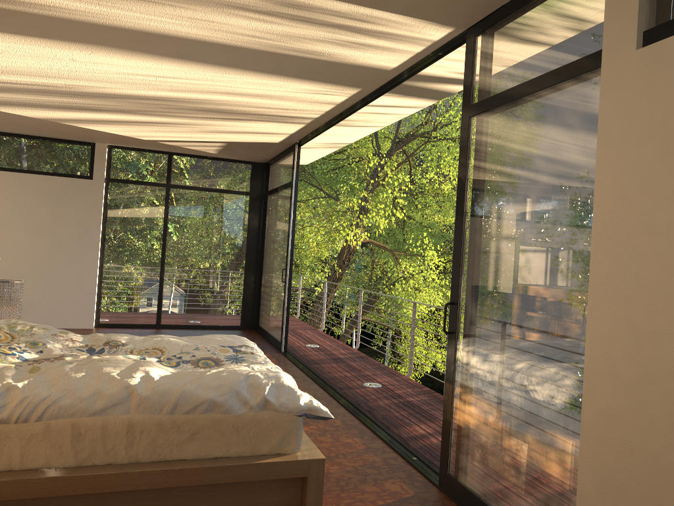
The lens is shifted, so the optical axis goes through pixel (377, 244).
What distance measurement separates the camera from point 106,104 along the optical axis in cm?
424

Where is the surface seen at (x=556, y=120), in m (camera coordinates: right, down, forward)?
(0.74, -0.51, 2.41)

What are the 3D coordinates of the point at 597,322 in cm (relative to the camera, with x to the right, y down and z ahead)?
(78, 28, 207)

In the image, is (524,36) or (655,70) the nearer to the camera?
(655,70)

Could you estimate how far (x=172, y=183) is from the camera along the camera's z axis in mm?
8211

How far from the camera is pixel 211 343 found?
3.79 meters

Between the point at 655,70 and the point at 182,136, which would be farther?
the point at 182,136

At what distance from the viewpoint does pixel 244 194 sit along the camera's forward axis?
28.1 ft

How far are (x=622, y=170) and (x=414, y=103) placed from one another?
3.37 metres

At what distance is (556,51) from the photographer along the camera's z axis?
8.01 feet

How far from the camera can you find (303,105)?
15.7ft

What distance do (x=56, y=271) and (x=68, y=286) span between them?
232 millimetres

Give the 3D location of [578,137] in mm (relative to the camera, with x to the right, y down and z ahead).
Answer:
(785, -418, 2277)

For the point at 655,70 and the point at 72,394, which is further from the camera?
the point at 72,394

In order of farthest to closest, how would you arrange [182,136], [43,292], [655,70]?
[43,292], [182,136], [655,70]

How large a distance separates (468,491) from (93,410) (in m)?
1.76

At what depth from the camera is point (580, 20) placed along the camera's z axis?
2310 millimetres

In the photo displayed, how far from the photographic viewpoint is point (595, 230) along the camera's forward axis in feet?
6.92

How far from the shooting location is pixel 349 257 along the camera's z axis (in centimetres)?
1249

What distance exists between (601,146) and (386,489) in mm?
2040

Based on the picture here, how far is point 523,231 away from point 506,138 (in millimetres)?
481

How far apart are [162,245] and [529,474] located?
688cm

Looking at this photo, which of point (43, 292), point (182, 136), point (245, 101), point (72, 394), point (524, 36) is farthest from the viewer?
point (43, 292)
